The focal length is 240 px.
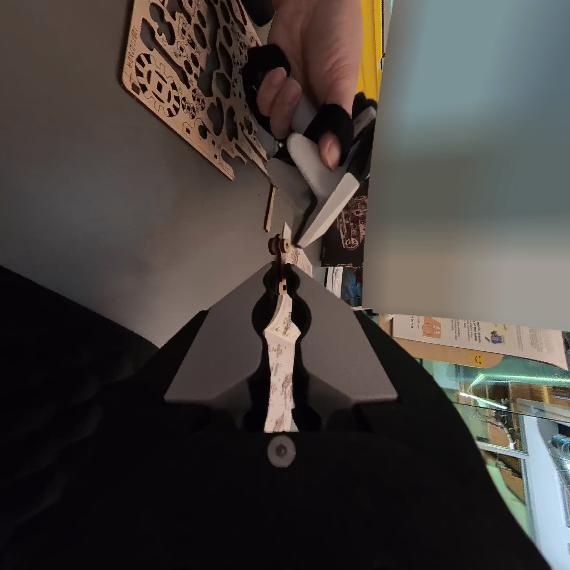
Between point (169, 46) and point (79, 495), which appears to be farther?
point (169, 46)

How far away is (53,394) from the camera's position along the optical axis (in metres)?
0.089

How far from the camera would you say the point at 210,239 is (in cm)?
19.4

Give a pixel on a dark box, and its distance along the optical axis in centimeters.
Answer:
(345,234), 48.8 centimeters

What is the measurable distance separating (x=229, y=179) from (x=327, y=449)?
218 millimetres

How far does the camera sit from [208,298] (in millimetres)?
193

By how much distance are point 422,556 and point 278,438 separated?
0.029 meters

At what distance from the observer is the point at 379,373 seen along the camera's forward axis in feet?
0.232

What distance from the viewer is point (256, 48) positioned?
18.3 cm

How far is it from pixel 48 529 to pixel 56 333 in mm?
73

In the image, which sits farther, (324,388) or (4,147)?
(4,147)

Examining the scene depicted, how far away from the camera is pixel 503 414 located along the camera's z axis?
339.2cm

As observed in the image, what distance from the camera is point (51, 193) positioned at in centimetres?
10.2

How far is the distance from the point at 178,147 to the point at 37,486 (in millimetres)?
184

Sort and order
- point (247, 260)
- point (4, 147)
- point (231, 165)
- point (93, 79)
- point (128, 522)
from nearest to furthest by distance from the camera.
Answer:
point (128, 522) → point (4, 147) → point (93, 79) → point (231, 165) → point (247, 260)

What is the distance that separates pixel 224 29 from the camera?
20.3 cm

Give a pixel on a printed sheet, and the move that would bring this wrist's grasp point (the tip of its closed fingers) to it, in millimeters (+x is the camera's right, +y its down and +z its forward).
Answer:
(493, 339), offset (401, 117, 304)

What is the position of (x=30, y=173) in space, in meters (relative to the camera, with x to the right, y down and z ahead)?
(-0.103, -0.045, 0.096)

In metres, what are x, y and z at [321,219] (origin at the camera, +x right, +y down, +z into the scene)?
(0.025, -0.045, 0.165)
